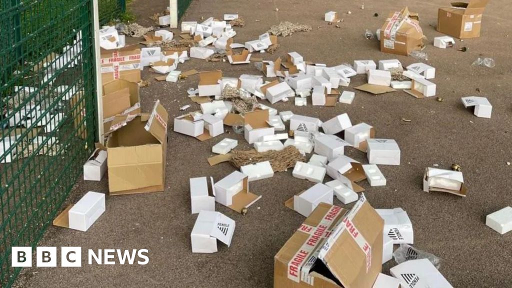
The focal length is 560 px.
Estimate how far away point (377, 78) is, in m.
5.371
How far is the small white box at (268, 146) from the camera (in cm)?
402.7
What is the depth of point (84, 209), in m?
3.107
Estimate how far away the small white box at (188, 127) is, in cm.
424.2
